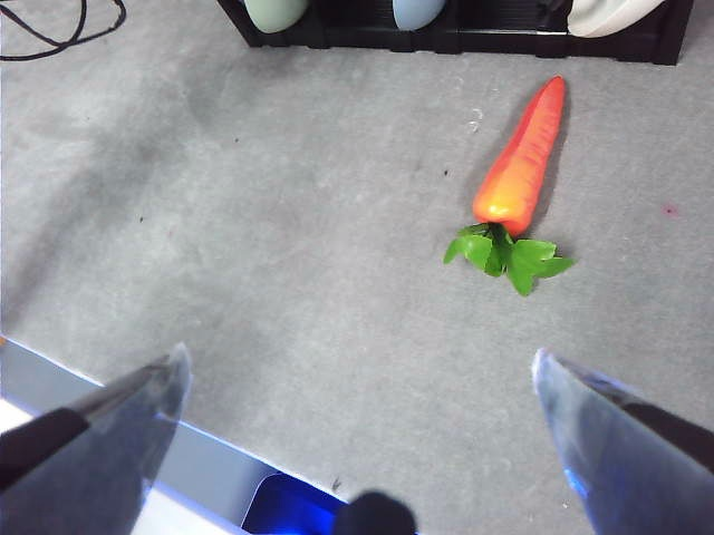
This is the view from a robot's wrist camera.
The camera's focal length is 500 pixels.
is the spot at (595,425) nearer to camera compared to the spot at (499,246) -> Yes.
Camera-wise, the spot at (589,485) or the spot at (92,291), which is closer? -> The spot at (589,485).
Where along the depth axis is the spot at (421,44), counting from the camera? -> ~45.0 centimeters.
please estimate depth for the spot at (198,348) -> ~41.9 centimeters.
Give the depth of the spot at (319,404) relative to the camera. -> ~37.0 centimeters.
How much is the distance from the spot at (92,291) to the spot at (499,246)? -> ~37.8 centimeters.
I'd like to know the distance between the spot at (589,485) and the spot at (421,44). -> ~42.0 centimeters.
